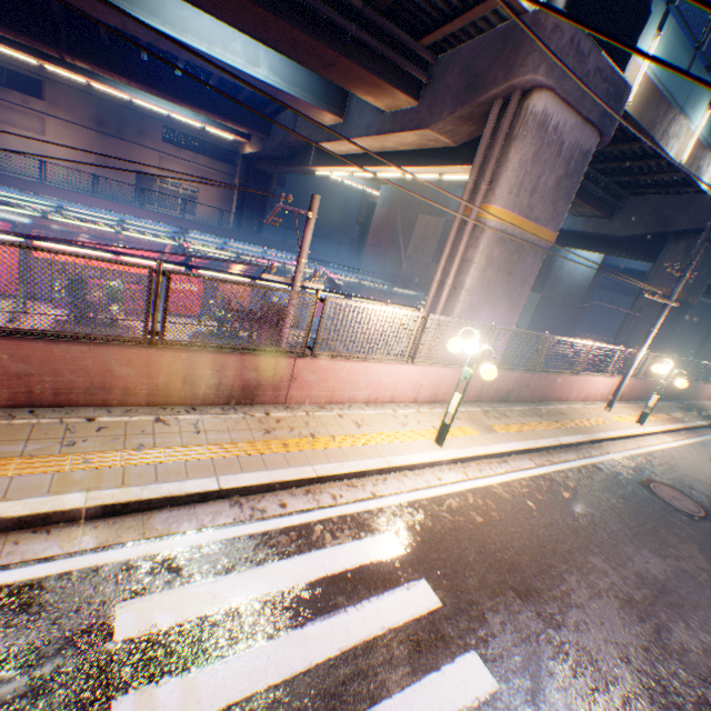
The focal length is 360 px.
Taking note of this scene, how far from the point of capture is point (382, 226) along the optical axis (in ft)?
99.6

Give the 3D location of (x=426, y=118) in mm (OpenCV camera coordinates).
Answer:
(2218, -7459, 11180)

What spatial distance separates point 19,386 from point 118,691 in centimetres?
397

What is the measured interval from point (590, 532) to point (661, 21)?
1446cm

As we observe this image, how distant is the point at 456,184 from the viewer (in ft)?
71.9

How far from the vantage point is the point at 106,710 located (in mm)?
2572

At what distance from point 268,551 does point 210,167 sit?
47390 mm

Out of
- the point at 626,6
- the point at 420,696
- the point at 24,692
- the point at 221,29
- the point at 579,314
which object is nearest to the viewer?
the point at 24,692

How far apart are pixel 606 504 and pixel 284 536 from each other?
6.63 meters

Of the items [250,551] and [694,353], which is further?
[694,353]

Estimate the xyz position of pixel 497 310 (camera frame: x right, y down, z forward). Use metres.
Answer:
(4.50, -1.43, 11.30)

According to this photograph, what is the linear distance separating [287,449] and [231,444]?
2.77ft

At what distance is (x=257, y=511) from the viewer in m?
4.60

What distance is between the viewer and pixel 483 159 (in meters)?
9.88

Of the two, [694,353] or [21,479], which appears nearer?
[21,479]

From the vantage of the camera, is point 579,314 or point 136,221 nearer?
point 136,221

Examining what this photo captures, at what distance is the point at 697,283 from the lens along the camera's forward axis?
17.7 m

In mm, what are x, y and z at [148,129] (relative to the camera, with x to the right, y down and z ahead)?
(-21892, -23887, 37562)

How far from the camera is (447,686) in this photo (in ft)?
10.9

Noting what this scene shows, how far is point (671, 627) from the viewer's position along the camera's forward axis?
4734mm

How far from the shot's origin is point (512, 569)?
193 inches

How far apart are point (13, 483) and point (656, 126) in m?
19.0

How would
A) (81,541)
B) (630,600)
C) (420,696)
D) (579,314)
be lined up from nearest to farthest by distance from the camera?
1. (420,696)
2. (81,541)
3. (630,600)
4. (579,314)
